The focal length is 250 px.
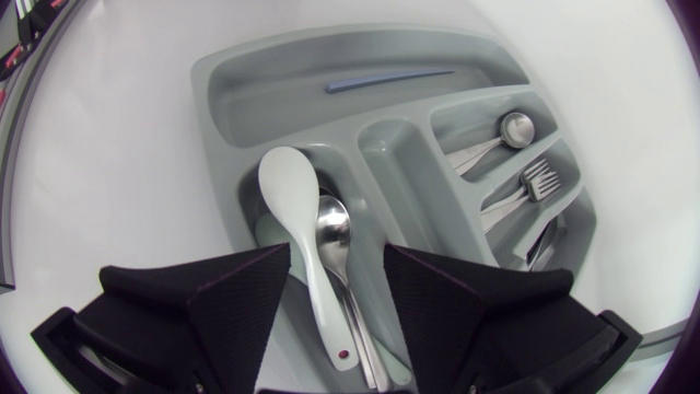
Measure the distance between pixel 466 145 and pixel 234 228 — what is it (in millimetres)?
204

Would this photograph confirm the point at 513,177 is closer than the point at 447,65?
Yes

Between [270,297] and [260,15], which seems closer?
[270,297]

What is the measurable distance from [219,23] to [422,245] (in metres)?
0.27

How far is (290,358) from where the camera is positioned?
0.09 m

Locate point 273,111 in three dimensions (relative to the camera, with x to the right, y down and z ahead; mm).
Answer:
(-47, -53, 169)

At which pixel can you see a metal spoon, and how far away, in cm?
[333, 223], 12.1 cm

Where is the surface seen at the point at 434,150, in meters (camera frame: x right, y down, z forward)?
(0.055, -0.020, 0.135)

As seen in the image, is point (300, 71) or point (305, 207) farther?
point (300, 71)

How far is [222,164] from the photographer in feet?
0.37

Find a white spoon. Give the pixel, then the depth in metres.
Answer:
(295, 203), 0.114 metres

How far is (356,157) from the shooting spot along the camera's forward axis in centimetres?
12.5

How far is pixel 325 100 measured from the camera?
0.18 meters

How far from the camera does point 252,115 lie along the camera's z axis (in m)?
0.16

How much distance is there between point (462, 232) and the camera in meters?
0.13

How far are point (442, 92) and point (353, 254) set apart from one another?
198mm

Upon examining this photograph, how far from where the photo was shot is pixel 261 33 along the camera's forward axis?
0.20 metres

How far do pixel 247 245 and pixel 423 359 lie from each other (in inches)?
3.44

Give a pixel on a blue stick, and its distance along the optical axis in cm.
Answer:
(392, 77), 21.2 cm

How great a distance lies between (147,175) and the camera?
12.8 centimetres
